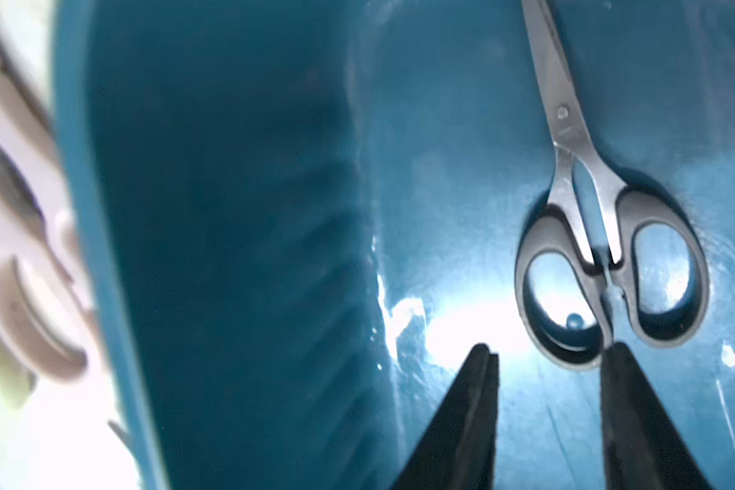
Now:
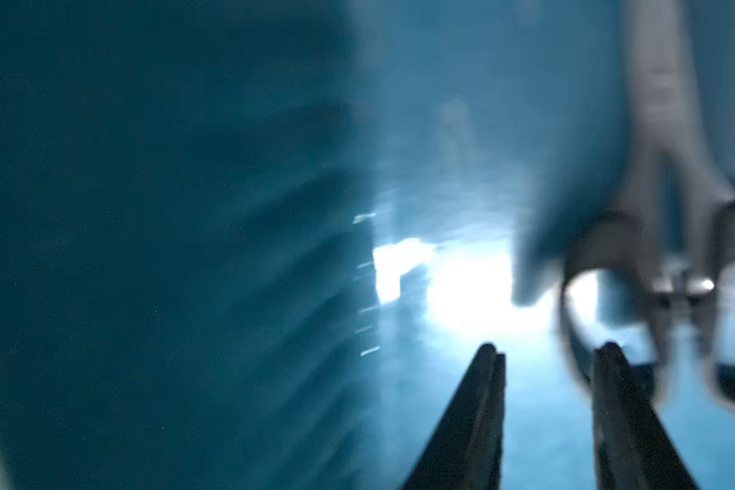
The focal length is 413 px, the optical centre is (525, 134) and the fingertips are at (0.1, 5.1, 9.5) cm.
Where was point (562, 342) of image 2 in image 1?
[527, 320]
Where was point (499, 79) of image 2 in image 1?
[454, 128]
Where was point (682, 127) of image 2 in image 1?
[584, 140]
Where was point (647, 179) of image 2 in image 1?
[565, 183]
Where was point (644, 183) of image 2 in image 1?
[563, 186]
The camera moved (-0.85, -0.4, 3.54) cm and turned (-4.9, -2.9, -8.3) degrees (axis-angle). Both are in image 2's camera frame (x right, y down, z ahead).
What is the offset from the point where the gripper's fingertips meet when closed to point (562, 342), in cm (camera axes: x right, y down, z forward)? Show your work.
In image 1: (527, 320)
Lens distortion: small
With the camera's turn undone = (527, 320) rotated by (4.9, 2.9, 8.3) degrees = (524, 279)
Parallax in y = 279 − 342 = -63 px
Pixels from centre = 279 − 134 = 145 px
Depth = (focal length × move down − pixels from centre × move ahead) ÷ parallax = (413 × (-0.4) − 145 × 3.54) ÷ (-63) = (-165.2 − 513.3) ÷ (-63) = -678.5 ÷ (-63) = 10.8 cm
Right of the camera ≈ 1.0 cm
Down from the camera ≈ 5.1 cm
Offset = (right, down, depth) − fingertips = (1.0, 5.1, 10.8) − (0.1, 5.1, 9.5) = (0.9, 0.0, 1.3) cm
Would closing now pinch that exact spot? maybe
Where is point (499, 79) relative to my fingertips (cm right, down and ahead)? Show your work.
In image 1: (454, 128)
Lens distortion: small
With the camera's turn undone = (454, 128) rotated by (4.9, 2.9, 8.3) degrees = (479, 84)
Parallax in x = 479 − 499 = -20 px
Pixels from centre = 479 − 525 = -46 px
Depth = (focal length × move right − pixels from centre × move ahead) ÷ parallax = (413 × (-0.85) − (-46) × 3.54) ÷ (-20) = (-351.05 − (-162.84)) ÷ (-20) = -188.21 ÷ (-20) = 9.4 cm
Right of the camera = (x − centre x) × depth ÷ focal length = (499 − 525) × 9.4 ÷ 413 = -0.6 cm
Down from the camera = (y − centre y) × depth ÷ focal length = (79 − 134) × 9.4 ÷ 413 = -1.3 cm
Offset = (right, down, depth) − fingertips = (-0.6, -1.3, 9.4) − (0.1, 5.1, 9.5) = (-0.7, -6.4, -0.1) cm
Would closing now pinch that exact spot? no
